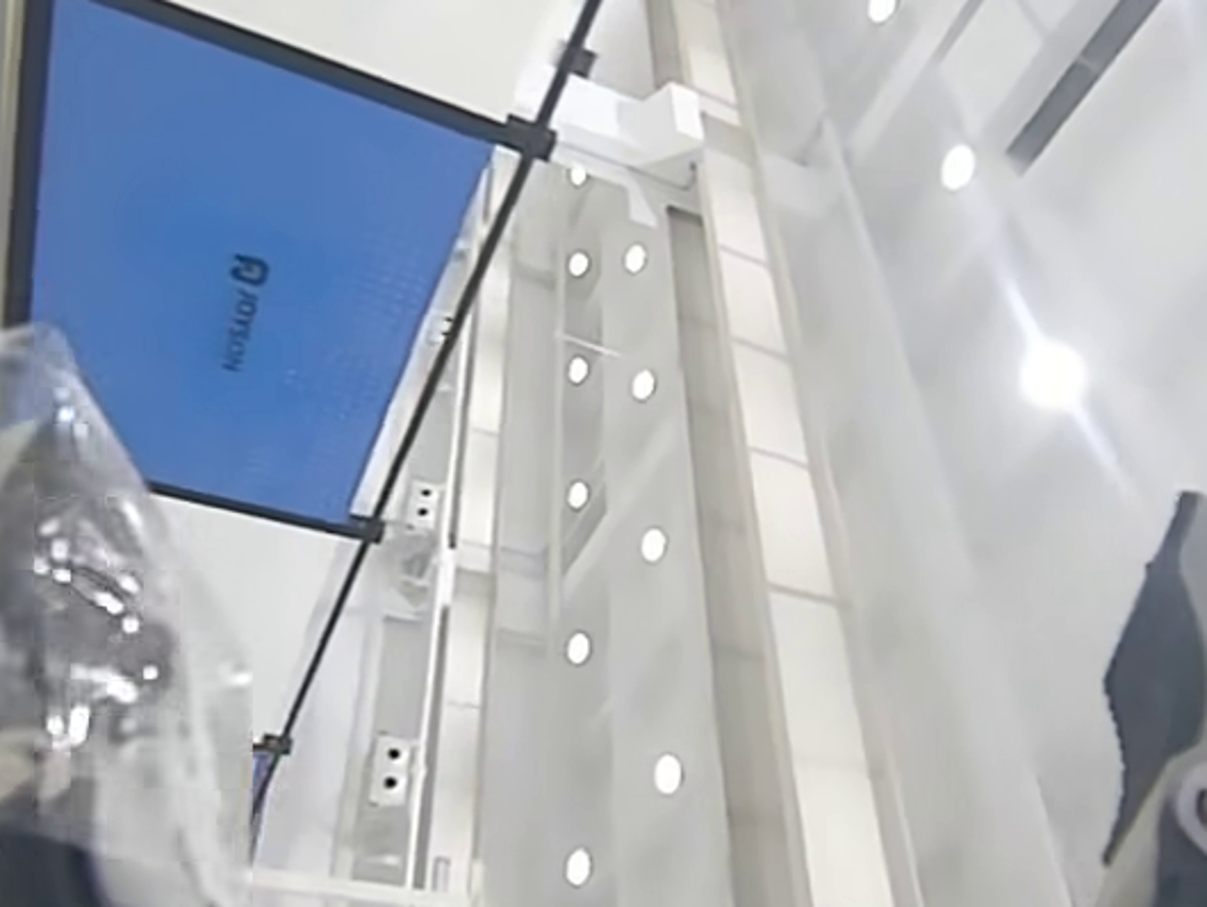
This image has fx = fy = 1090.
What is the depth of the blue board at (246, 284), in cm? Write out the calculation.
True span: about 94.5 cm
Edge pixels: (36, 210), (414, 343)
Span in pixels = sqrt((414 - 36)^2 + (343 - 210)^2) = 401 px
Distance from the camera = focal length * true span / span in pixels = 1090 * 94.5 / 401 = 256.9 cm
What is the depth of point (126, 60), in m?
2.286
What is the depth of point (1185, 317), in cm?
491.1
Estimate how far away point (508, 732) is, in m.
7.218
